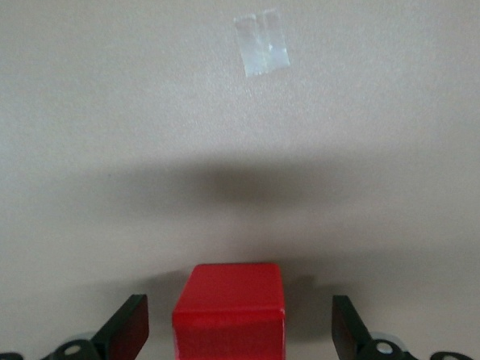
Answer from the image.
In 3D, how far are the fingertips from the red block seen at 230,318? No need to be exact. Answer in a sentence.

That's about 32 mm.

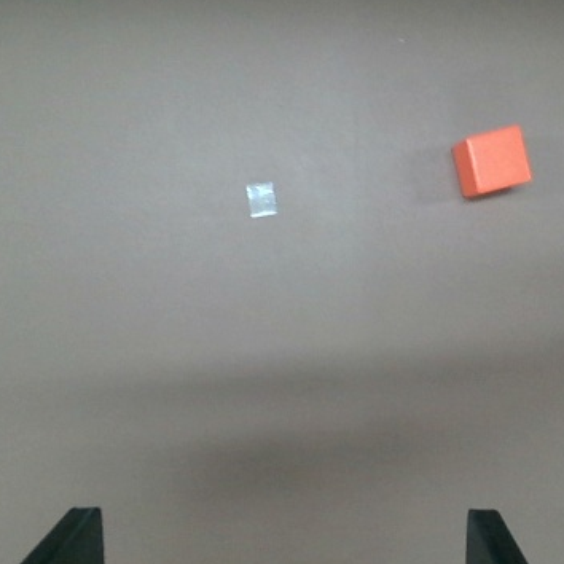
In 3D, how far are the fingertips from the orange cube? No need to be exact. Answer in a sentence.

That's about 439 mm.

